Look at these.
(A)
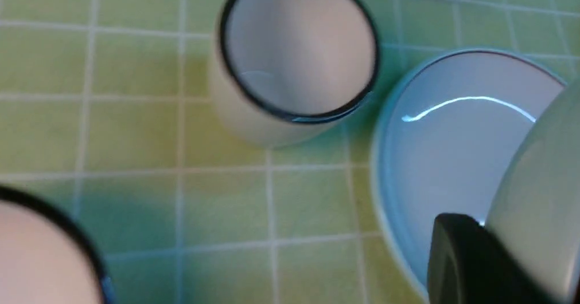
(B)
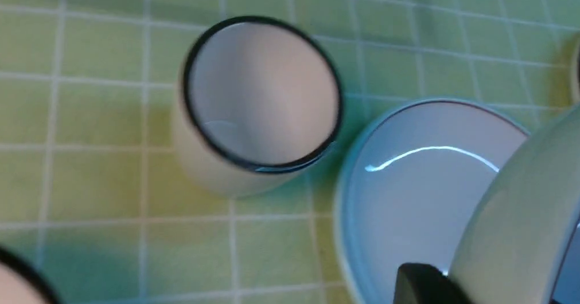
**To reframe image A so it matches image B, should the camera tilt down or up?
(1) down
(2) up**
2

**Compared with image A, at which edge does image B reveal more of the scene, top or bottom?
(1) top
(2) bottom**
1

